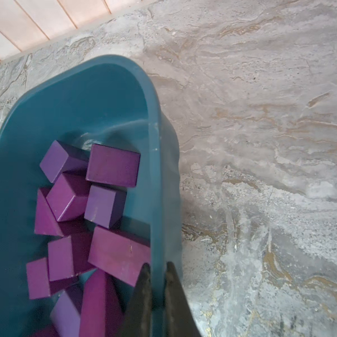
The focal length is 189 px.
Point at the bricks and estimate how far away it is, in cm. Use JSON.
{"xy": [111, 166], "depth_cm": 16.3}
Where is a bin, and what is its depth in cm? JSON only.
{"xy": [82, 96], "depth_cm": 15.8}
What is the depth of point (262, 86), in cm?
22.8
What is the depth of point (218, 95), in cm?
24.2
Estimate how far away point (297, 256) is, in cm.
18.5
